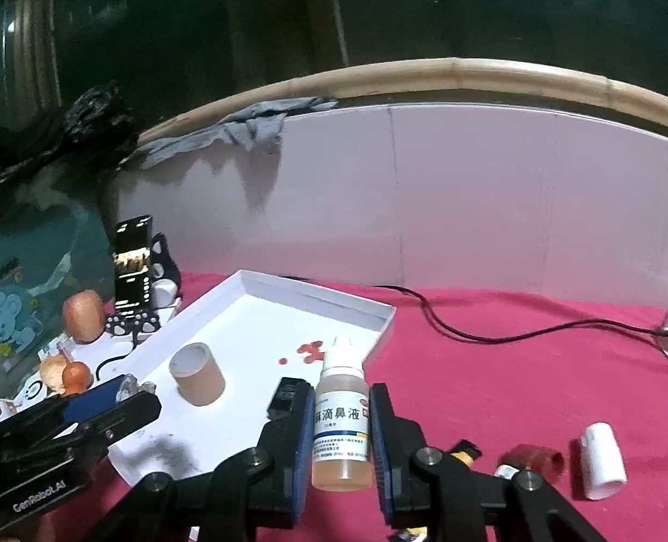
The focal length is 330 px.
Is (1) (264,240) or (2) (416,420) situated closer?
(2) (416,420)

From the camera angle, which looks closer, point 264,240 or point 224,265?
point 264,240

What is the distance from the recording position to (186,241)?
21.96 inches

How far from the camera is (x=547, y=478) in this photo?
0.166m

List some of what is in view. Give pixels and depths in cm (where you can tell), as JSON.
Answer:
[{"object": "white bottle", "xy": [600, 461], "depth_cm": 16.0}, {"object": "black charger", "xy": [284, 397]}]

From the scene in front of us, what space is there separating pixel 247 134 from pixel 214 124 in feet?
0.269

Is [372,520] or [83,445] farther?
[372,520]

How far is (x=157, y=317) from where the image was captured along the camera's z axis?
1.375ft

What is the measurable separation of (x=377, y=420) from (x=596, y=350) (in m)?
0.353

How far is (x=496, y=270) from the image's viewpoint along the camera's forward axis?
0.401 metres

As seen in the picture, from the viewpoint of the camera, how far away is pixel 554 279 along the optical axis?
1.228ft

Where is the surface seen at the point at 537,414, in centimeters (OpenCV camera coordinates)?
(18.9, 12.8, 24.5)

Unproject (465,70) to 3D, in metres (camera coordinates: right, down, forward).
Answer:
(0.152, -0.243, 0.322)

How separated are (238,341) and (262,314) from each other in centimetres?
5.8

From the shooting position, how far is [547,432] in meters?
0.224

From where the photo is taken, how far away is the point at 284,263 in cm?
51.1

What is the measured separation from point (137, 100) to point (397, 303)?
68.7 cm

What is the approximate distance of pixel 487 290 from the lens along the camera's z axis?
0.413 m
